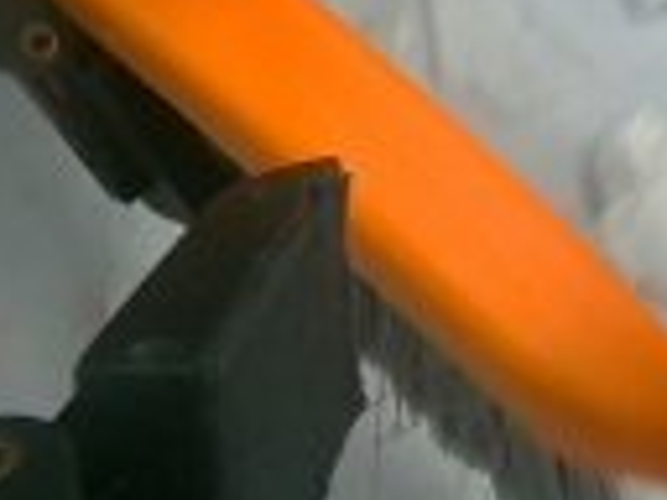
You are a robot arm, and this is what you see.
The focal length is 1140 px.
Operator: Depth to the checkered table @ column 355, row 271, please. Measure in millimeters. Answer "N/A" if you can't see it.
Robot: N/A
